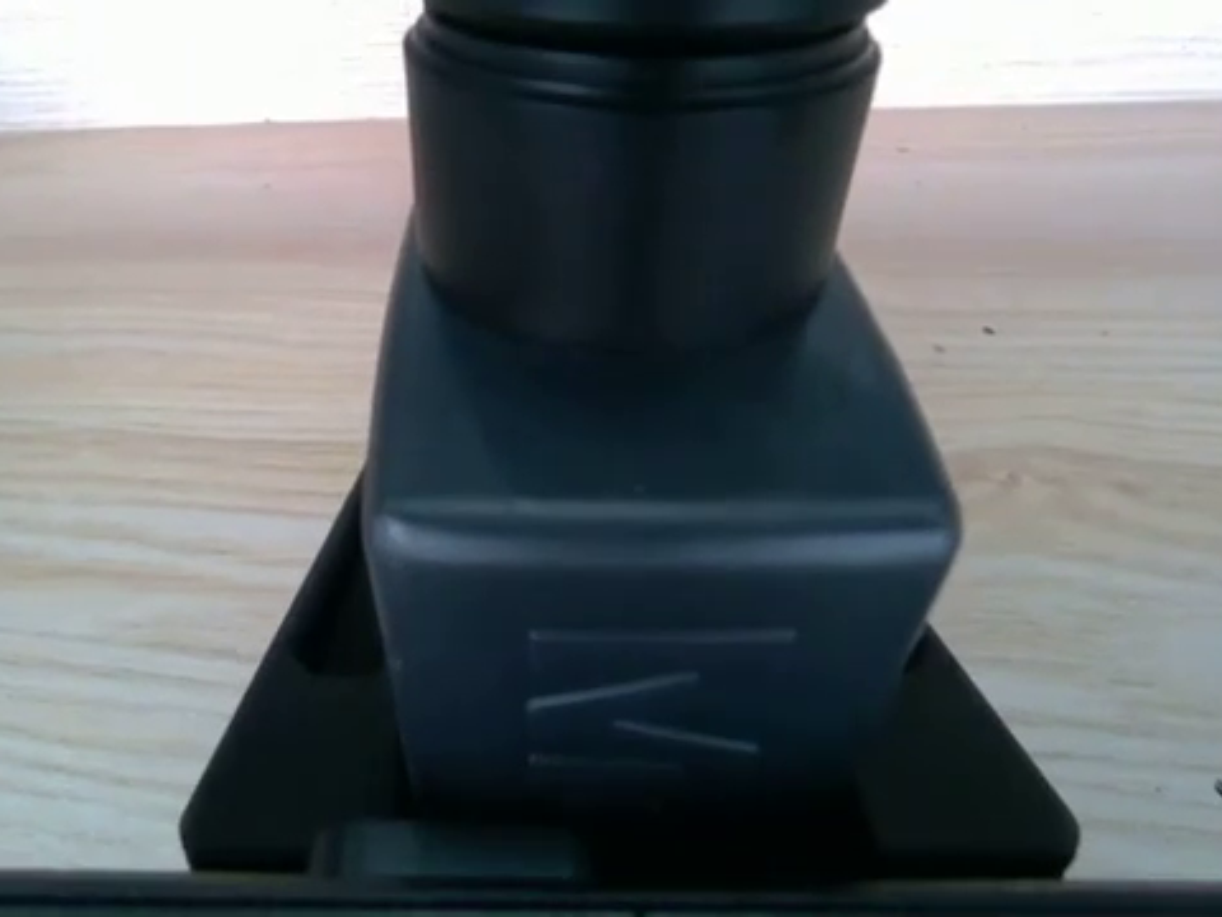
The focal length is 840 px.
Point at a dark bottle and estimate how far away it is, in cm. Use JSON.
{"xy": [660, 508], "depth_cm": 5.4}
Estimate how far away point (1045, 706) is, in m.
0.138
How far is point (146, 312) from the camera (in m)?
0.259
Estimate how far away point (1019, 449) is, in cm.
17.9
